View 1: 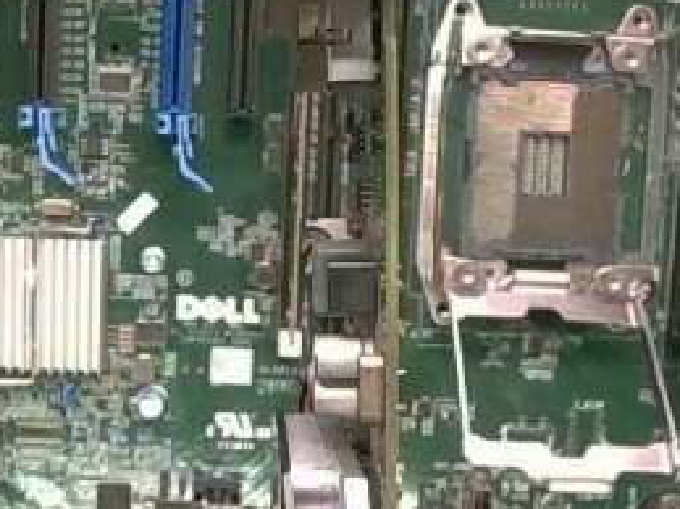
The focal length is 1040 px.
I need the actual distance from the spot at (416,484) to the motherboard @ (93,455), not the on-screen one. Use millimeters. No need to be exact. 104mm
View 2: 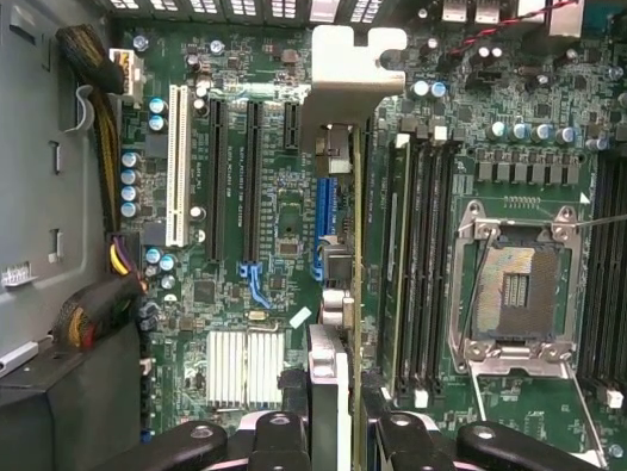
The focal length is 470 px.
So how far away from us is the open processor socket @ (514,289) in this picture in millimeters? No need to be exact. 279mm
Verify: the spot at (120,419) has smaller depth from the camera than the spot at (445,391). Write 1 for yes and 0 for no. 1
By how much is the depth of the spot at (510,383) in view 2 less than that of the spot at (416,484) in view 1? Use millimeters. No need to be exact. 53mm
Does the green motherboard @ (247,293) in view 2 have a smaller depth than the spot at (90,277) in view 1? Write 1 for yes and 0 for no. 1
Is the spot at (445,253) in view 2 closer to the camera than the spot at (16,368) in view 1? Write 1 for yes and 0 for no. 1
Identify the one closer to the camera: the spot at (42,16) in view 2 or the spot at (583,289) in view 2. the spot at (42,16) in view 2
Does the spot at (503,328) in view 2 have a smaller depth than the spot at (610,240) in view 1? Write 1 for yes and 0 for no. 1
